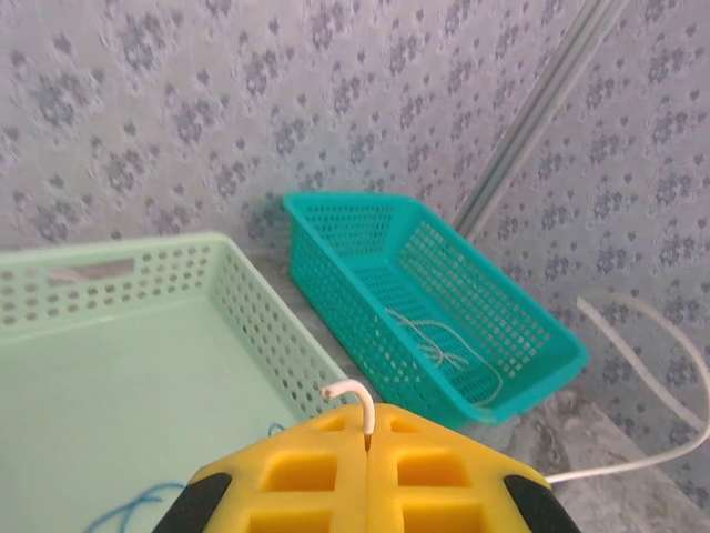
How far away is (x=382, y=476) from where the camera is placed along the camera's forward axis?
6.3cm

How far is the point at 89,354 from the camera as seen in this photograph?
1.225 ft

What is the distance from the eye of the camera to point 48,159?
15.77 inches

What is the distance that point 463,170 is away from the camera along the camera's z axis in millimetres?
763

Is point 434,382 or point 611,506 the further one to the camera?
point 611,506

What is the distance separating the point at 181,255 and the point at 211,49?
0.660 ft

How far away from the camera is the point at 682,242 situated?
1.975 ft

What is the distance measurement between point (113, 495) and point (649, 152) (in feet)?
2.46

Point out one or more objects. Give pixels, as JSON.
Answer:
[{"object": "white cable", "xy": [347, 388]}]

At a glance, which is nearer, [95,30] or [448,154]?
[95,30]

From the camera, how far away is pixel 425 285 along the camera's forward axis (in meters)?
0.67

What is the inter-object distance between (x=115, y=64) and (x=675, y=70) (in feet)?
2.28

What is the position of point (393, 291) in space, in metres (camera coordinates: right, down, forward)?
(0.049, 0.036, 0.648)

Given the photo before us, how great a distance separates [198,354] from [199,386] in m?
0.04

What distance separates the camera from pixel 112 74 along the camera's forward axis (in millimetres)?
384

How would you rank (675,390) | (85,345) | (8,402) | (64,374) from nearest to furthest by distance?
(8,402) → (64,374) → (85,345) → (675,390)

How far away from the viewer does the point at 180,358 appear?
40.7cm

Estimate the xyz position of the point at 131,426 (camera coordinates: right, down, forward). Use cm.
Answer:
(-18.1, 12.6, 34.0)
